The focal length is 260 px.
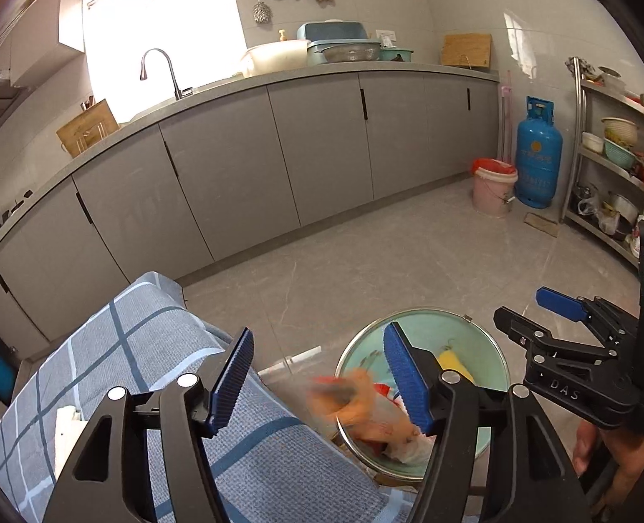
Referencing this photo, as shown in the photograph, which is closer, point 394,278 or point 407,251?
point 394,278

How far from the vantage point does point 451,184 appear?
1490 millimetres

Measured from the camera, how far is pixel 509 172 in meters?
1.023

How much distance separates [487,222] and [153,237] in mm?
1575

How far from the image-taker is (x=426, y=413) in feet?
0.209

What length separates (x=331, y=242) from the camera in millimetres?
1206

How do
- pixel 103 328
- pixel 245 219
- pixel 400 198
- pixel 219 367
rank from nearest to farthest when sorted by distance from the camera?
pixel 219 367 → pixel 103 328 → pixel 245 219 → pixel 400 198

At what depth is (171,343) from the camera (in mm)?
228

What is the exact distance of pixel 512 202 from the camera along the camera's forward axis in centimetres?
123.2

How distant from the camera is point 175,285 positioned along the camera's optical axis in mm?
442

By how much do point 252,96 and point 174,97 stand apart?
647 mm

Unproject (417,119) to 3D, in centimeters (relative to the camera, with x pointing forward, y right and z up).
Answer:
(113.0, 49.7, 73.4)

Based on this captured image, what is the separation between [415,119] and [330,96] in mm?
493

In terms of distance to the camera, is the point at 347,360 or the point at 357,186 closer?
the point at 347,360

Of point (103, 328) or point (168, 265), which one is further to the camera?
point (168, 265)

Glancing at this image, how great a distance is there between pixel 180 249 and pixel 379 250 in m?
0.860

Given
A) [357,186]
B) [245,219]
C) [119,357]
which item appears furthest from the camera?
[357,186]

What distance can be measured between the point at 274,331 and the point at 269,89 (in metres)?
0.894

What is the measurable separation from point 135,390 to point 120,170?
90.6 cm

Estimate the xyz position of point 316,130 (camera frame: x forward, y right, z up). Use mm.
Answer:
(975, -18, 543)

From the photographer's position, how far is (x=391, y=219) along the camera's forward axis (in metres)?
1.276

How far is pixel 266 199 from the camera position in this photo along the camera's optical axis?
3.450 ft

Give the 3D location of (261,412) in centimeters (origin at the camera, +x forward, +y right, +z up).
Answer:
(17.1, -4.6, -11.6)
